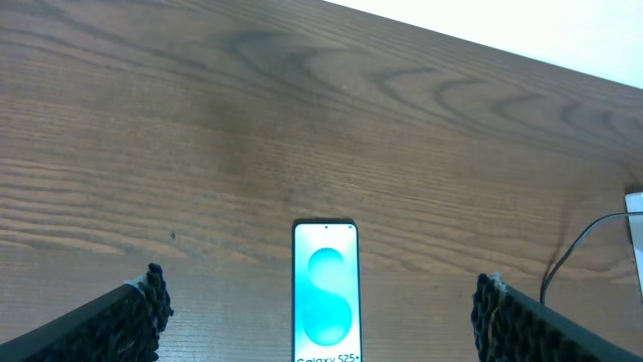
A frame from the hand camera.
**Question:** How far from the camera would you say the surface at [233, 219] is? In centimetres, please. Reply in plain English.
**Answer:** Maybe 35.1 cm.

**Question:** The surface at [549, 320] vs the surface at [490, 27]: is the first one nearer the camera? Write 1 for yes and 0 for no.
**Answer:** 1

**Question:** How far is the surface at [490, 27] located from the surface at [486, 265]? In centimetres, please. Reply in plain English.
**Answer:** Just about 34.1 cm.

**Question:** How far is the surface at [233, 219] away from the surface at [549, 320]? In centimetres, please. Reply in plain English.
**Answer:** That's roughly 31.7 cm.

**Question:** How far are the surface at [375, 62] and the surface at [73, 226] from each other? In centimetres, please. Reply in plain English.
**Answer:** The distance is about 39.5 cm.

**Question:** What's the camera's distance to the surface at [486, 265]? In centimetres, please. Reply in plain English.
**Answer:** Depth: 42.5 cm.

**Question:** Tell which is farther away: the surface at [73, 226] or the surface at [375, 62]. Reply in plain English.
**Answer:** The more distant is the surface at [375, 62].

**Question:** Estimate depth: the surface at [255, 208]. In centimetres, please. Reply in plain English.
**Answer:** Roughly 35.9 cm from the viewpoint.

